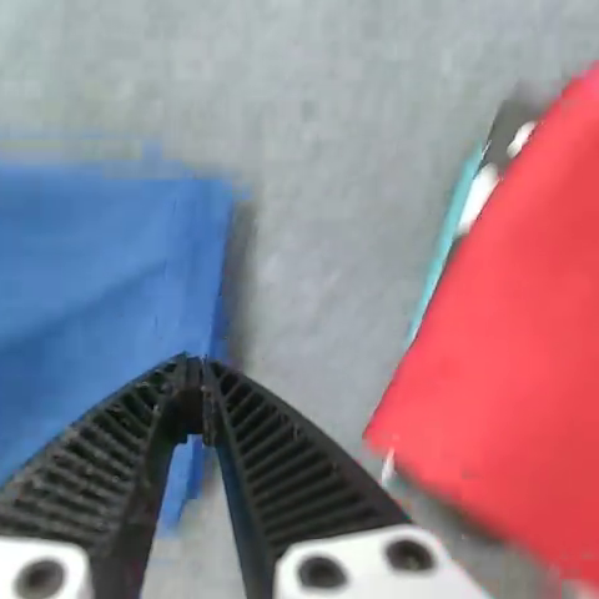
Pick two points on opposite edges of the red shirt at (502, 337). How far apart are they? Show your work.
Actual size ≈ 14.4 cm
Endpoints: (502, 105), (502, 535)
Apparent size = 535 - 105 = 430 px
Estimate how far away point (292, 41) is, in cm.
22.3
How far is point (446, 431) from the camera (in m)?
0.173
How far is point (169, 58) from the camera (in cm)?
22.6
